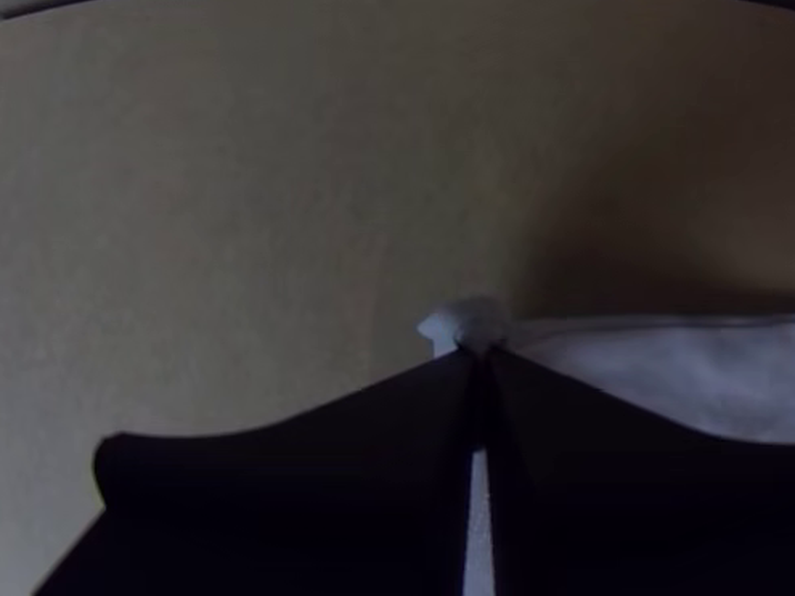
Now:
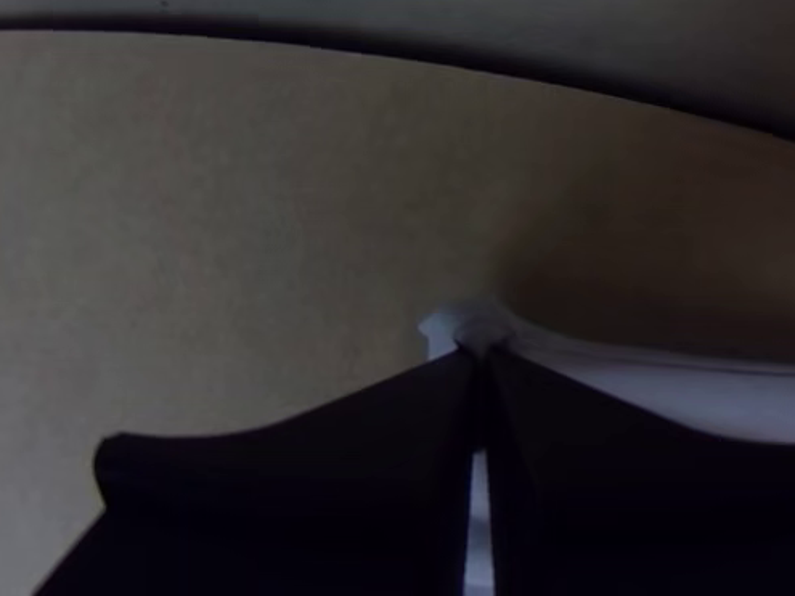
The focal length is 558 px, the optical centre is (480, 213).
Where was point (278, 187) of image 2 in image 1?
[289, 89]
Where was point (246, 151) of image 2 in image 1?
[260, 65]
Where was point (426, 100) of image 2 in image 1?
[411, 1]
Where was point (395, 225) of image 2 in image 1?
[391, 106]
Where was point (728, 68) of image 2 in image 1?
out of view
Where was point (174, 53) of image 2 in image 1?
out of view
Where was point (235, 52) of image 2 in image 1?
out of view
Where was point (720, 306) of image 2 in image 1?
[697, 153]
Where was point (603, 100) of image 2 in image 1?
out of view
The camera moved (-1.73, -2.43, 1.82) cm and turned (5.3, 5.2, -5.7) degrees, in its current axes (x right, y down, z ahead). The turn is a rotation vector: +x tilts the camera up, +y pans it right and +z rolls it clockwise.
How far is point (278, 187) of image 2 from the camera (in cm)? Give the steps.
Match in image 1: (289, 89)
Lens distortion: too large to triangulate
Depth ~ 15.2 cm
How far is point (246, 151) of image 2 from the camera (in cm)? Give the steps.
Match in image 1: (260, 65)
Lens distortion: too large to triangulate
Depth ~ 15.4 cm
